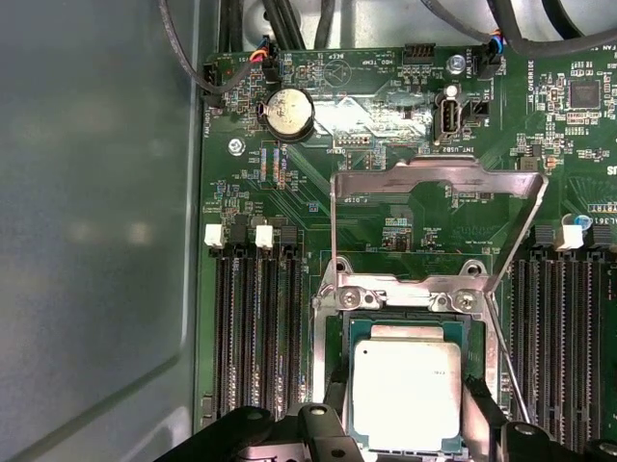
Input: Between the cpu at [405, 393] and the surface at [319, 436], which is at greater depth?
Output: The cpu at [405, 393]
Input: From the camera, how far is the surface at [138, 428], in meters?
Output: Approx. 0.128 meters
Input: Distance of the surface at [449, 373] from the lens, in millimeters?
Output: Approx. 147 millimeters
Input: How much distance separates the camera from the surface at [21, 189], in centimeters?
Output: Approx. 8.0 centimeters
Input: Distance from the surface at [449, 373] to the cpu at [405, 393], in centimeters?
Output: Approx. 1.9 centimeters
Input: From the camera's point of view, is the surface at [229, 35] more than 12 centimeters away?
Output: Yes
